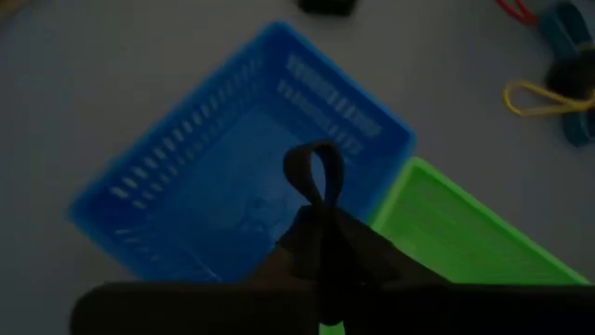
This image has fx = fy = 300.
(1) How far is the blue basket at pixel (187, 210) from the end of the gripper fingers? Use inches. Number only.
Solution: 4.7
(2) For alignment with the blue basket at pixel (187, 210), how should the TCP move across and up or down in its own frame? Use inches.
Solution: left: 3.3, then down: 1.4
